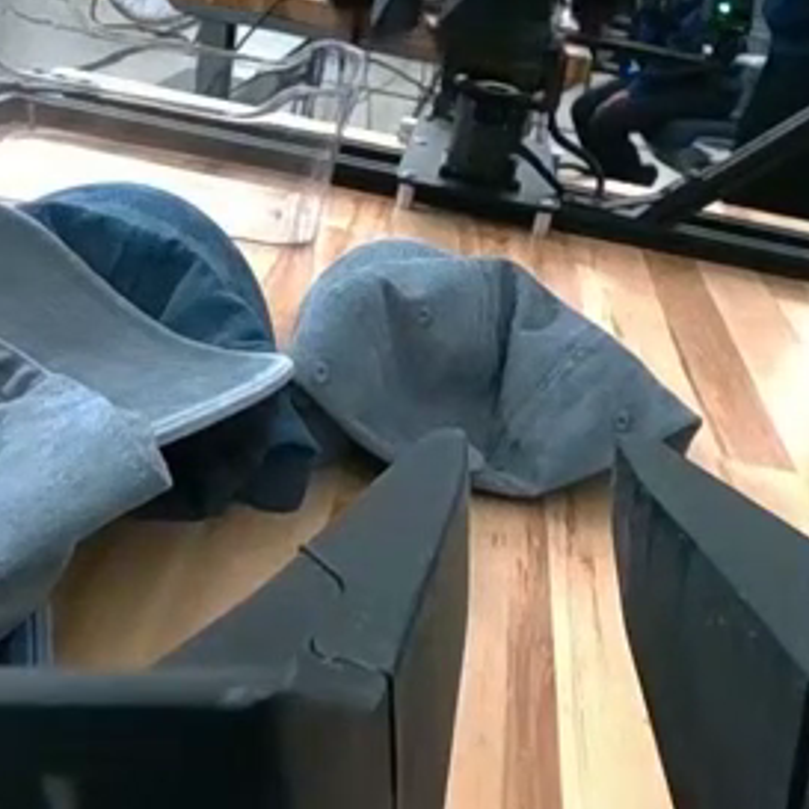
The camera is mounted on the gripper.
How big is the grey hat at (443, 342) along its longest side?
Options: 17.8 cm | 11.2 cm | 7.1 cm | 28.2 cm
17.8 cm
